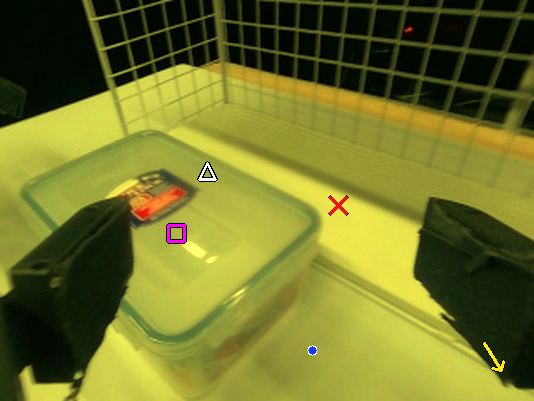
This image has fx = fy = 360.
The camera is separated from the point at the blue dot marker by 22.2 centimetres.
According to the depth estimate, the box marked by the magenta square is 20.5 centimetres from the camera.
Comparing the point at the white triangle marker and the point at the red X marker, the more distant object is the point at the red X marker.
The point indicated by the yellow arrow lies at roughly 7.2 centimetres from the camera.
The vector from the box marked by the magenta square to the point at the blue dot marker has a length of 10.8 centimetres.
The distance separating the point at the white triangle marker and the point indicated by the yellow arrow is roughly 20.8 centimetres.
